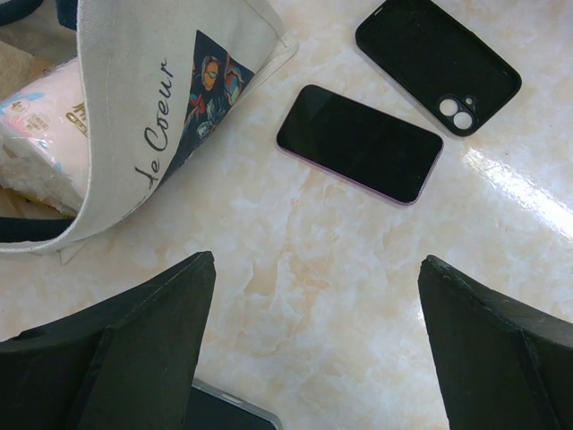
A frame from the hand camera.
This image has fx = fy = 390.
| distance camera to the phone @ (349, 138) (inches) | 14 |
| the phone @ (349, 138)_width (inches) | 3 |
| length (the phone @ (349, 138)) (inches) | 6 |
